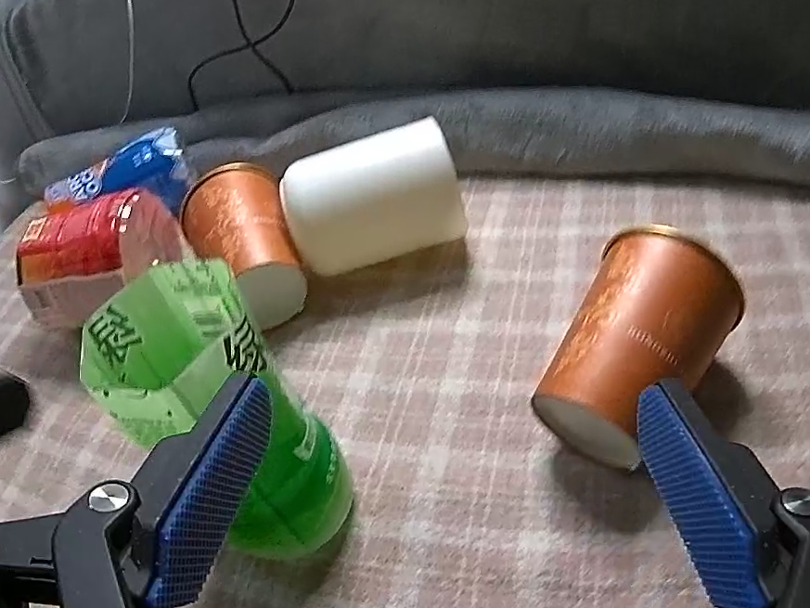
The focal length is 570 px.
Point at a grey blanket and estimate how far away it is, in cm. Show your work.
Pixel: (576, 134)
Endpoints: (554, 174), (556, 89)
Size in the image = √((556 - 554)² + (174 - 89)²) = 85 px
Physical size ≈ 5.8 cm
Distance from the camera = focal length × physical size / size in the image = 570 × 5.8 / 85 = 38.9 cm
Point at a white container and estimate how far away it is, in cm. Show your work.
Pixel: (380, 197)
Endpoints: (289, 226), (455, 174)
Size in the image = √((455 - 289)² + (226 - 174)²) = 174 px
Physical size ≈ 9.5 cm
Distance from the camera = focal length × physical size / size in the image = 570 × 9.5 / 174 = 31.1 cm
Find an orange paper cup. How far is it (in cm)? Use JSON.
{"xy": [664, 302], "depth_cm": 21.0}
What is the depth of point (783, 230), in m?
0.31
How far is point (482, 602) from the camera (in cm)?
18.3
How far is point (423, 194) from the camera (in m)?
0.31
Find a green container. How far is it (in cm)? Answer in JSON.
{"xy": [164, 343], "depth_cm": 18.1}
